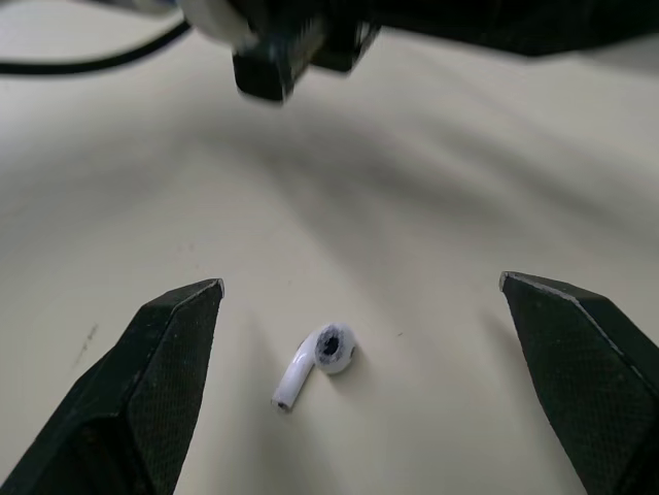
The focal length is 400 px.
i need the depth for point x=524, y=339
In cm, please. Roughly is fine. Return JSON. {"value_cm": 9}
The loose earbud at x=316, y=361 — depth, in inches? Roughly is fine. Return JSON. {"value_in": 5}
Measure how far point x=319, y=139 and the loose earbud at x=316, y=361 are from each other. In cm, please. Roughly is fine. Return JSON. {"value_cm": 12}
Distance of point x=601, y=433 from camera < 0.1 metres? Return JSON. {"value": true}
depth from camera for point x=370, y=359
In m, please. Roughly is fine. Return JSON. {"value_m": 0.13}
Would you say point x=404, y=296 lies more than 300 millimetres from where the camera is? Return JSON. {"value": false}
